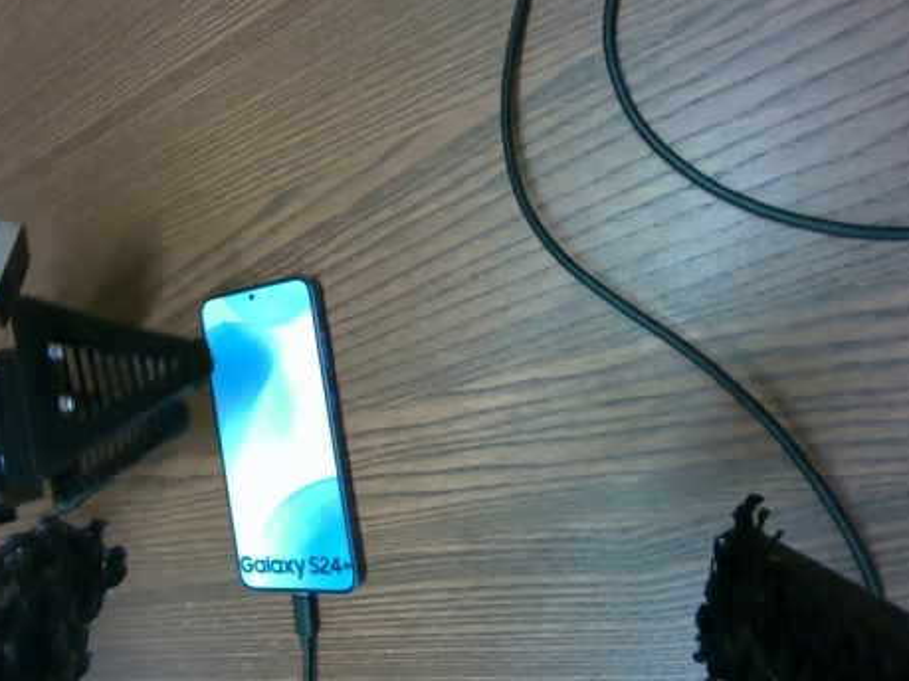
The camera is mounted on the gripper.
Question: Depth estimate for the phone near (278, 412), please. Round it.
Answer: About 13 in from the camera.

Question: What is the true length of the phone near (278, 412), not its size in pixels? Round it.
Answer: Roughly 6 in at its longest.

